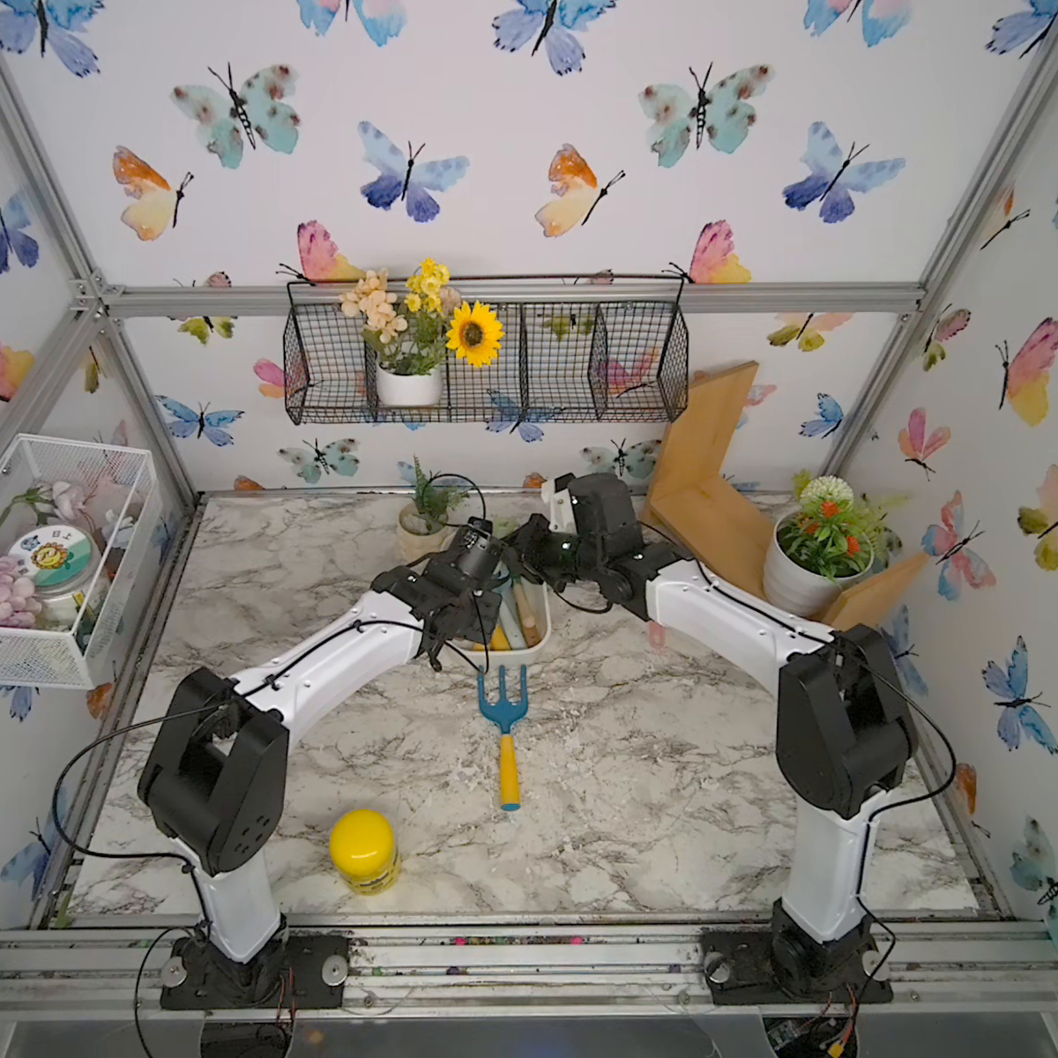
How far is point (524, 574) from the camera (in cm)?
83.7
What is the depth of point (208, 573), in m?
1.129
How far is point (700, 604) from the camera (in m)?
0.623
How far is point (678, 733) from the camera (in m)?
0.945
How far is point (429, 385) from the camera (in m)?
0.925
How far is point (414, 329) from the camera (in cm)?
87.8
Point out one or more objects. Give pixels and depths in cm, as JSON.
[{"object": "white pot with flowers", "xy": [407, 331], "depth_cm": 88.1}, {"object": "wooden zigzag shelf", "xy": [726, 526], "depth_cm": 108.9}, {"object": "white pot red flowers", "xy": [831, 540], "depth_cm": 84.1}]
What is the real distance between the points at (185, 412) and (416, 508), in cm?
42.7
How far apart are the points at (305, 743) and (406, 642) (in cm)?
41.7
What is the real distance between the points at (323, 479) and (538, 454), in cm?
40.5
